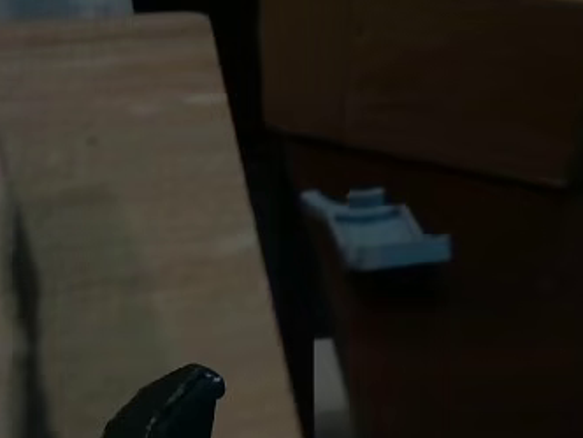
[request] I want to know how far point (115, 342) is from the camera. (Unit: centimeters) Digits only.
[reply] 31.3
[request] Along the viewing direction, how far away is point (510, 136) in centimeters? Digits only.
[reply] 44.6
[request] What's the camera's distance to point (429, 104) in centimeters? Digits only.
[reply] 45.7
